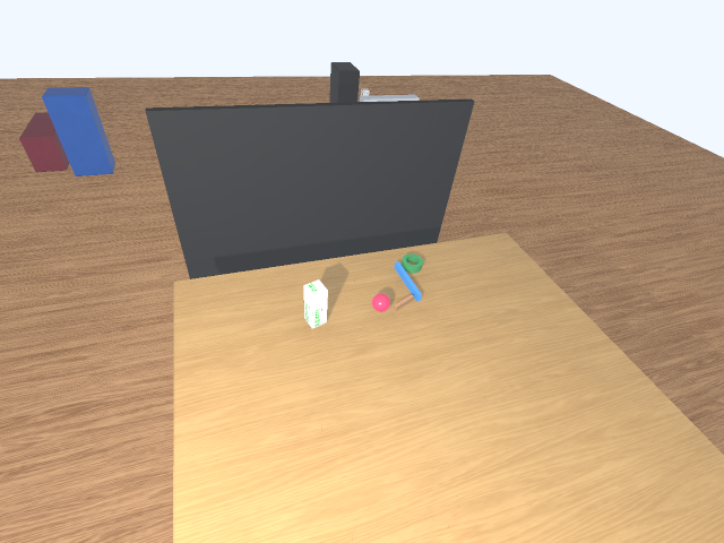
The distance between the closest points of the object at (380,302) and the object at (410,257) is 0.125m.
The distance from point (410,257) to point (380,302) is 0.197m.
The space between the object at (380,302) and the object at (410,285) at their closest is 0.069m.
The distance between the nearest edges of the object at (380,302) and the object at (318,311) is 0.102m.
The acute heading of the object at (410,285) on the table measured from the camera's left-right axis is 68 degrees.
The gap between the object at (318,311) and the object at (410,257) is 0.247m.
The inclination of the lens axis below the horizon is 41 degrees.
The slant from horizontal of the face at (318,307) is 90 degrees.
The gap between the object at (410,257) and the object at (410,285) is 0.009m.
